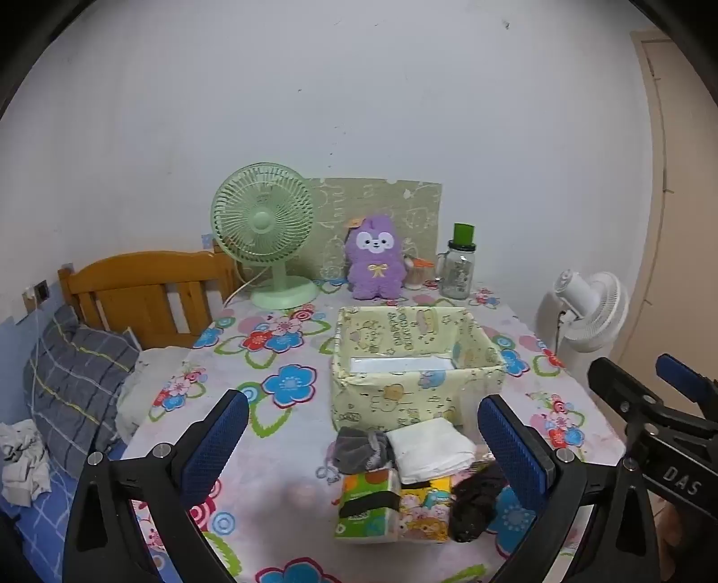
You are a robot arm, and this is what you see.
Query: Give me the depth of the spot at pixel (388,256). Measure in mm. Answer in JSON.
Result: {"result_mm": 649}
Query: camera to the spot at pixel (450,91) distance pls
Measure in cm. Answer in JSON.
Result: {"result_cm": 54.6}
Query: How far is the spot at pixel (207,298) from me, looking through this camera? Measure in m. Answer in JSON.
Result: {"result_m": 0.775}
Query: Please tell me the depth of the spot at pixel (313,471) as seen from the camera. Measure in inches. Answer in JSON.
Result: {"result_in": 10.5}
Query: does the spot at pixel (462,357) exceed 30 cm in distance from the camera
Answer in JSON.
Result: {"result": true}
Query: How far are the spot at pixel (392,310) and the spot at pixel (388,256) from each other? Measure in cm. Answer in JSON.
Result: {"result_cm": 27.9}
